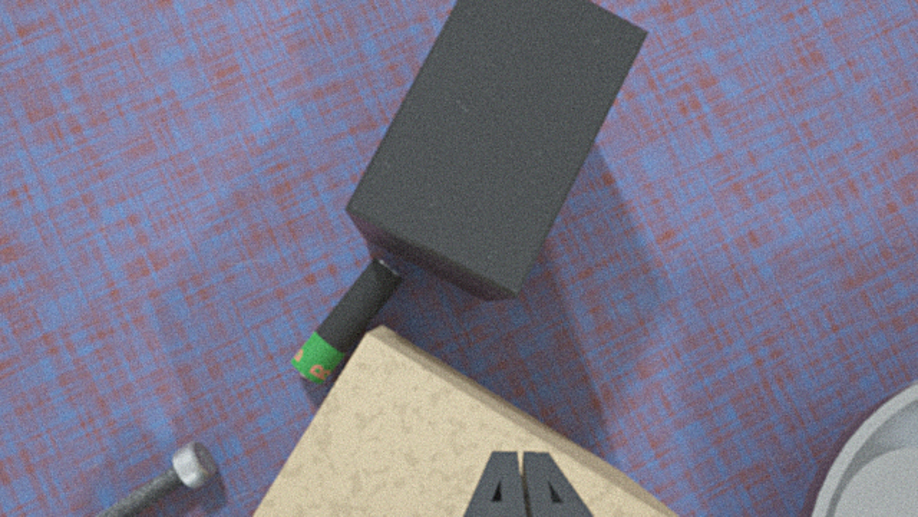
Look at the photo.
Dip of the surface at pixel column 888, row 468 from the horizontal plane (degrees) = 0
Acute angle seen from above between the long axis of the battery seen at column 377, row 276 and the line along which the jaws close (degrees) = 53
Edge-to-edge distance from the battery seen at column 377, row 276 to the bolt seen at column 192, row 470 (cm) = 4
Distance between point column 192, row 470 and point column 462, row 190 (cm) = 14
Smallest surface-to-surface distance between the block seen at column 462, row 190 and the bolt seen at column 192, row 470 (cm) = 10
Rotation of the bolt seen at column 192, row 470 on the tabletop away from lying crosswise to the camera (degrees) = 33
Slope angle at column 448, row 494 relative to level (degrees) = 0
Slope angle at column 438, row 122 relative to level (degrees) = 0
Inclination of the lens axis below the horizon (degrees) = 84
